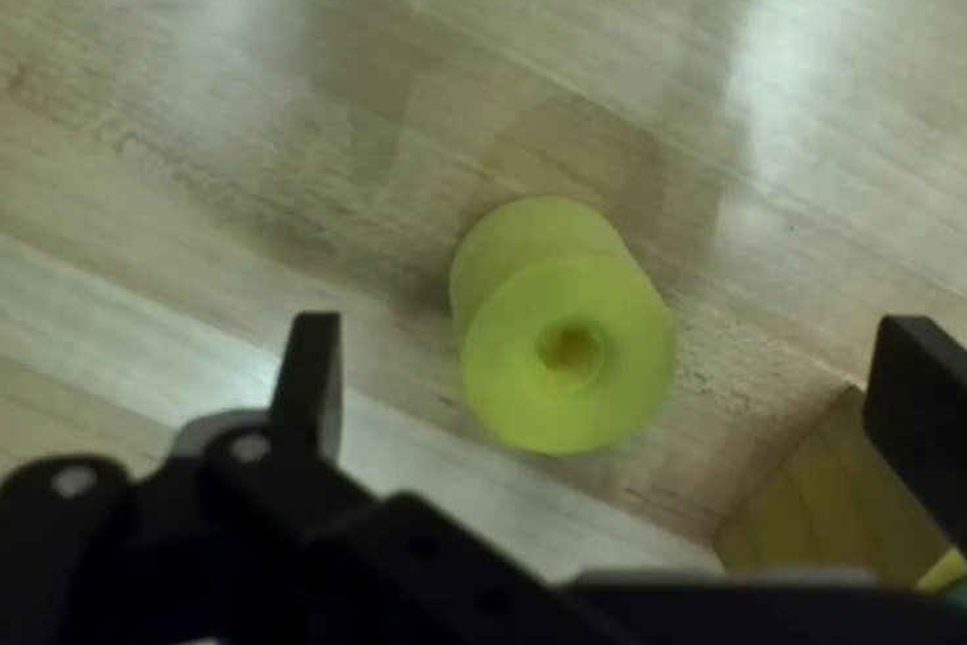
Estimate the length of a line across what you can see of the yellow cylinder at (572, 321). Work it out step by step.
Real size ≈ 3.5 cm
Edges: (458, 339), (666, 308)
Apparent size = √((666 − 458)² + (339 − 308)²) = 210 px
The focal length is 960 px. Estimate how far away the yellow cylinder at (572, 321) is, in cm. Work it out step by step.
Depth = focal length × real size ÷ apparent size = 960 × 3.5 ÷ 210 = 16.0 cm
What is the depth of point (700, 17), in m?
0.185
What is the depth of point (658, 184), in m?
0.195
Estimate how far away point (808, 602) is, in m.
0.092
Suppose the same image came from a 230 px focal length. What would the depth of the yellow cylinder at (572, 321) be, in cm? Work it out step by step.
Depth = focal length × real size ÷ apparent size = 230 × 3.5 ÷ 210 = 3.8 cm
